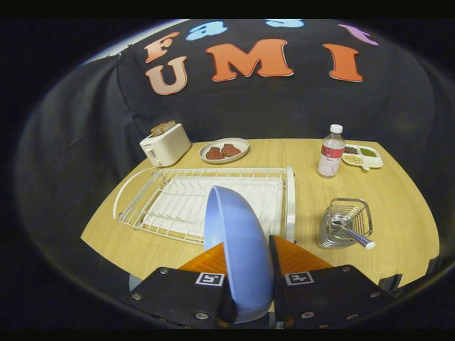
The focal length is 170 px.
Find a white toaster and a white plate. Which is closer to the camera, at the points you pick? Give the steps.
White toaster: at (165, 147), depth ≈ 55.2 cm
White plate: at (239, 143), depth ≈ 66.0 cm
Comparison: 55.2 < 66.0
Closer: white toaster
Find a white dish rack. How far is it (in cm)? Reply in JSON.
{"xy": [163, 211], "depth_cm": 44.1}
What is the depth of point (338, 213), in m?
0.33
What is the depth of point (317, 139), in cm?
62.9
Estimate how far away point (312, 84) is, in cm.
50.9
